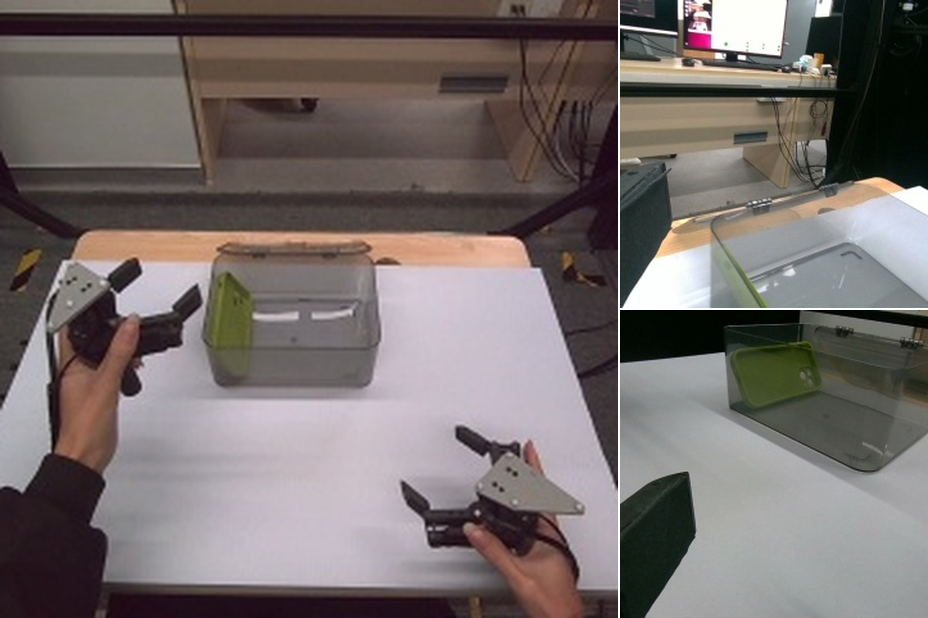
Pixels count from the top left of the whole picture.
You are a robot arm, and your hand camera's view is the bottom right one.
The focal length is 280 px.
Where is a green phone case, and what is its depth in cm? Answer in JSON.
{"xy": [777, 372], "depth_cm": 28.7}
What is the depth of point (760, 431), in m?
0.32
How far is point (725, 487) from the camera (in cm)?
23.1
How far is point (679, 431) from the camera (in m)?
0.31
